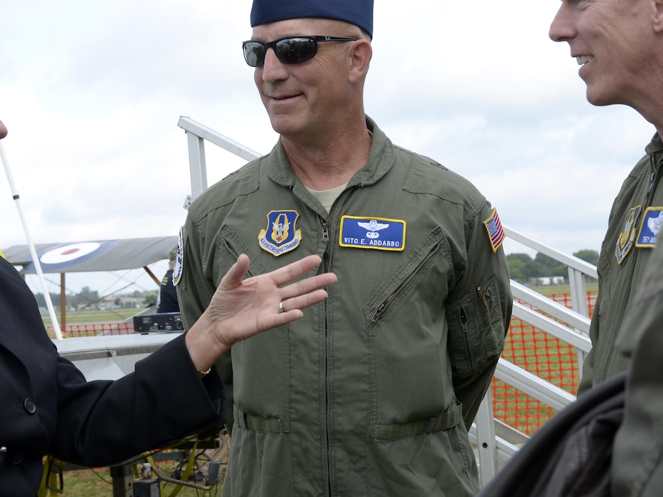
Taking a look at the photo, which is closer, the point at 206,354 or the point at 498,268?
the point at 206,354

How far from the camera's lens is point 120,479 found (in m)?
5.33

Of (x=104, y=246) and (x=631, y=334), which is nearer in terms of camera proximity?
(x=631, y=334)

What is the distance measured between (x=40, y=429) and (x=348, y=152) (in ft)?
4.84

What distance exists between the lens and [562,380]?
816 cm

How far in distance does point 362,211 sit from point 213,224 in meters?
0.55

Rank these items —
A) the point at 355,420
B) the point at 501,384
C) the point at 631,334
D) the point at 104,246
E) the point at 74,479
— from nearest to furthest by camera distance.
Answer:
the point at 631,334 → the point at 355,420 → the point at 501,384 → the point at 74,479 → the point at 104,246

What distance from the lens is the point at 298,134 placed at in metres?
3.06

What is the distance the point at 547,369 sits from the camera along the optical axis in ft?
26.9

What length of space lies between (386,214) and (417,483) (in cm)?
84

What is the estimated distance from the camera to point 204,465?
780 centimetres

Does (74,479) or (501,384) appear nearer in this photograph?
(501,384)

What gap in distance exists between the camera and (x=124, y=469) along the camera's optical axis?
5.33 meters

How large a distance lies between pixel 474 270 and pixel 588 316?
3.83 m

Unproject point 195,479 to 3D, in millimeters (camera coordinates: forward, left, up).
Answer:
(7718, 1158, -1962)

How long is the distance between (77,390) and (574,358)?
21.0 ft

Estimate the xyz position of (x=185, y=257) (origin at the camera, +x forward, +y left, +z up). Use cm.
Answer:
(323, 52, -3)

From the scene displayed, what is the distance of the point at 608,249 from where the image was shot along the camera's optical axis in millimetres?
2475

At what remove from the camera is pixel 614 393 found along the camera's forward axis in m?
1.05

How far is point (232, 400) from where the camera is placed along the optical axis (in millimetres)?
3221

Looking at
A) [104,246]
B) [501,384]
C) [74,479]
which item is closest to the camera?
[501,384]

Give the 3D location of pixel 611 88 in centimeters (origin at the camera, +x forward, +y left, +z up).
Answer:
(232, -72, 41)

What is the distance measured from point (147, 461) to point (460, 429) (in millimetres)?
4426
